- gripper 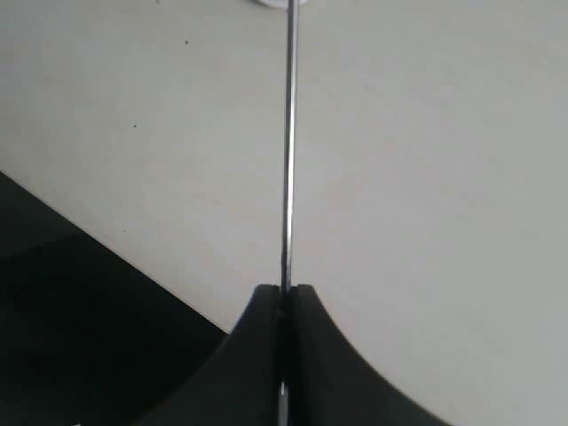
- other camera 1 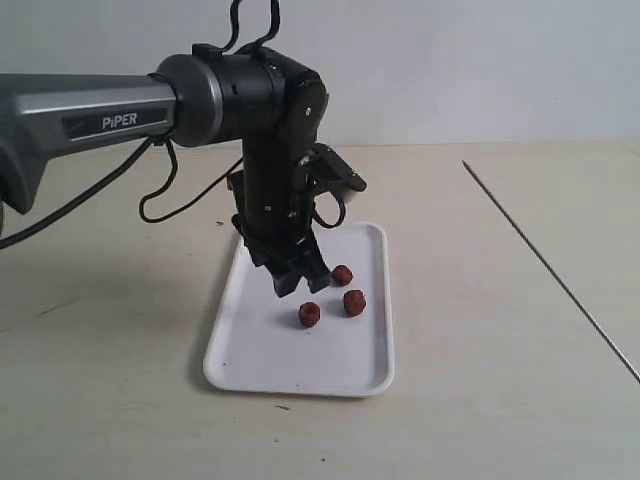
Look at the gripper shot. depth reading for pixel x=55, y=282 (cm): 32.7
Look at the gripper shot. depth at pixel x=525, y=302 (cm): 28.5
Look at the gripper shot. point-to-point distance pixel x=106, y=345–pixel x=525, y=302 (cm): 28.5
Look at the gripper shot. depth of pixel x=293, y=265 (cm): 30.8
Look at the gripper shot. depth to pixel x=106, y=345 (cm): 31.3
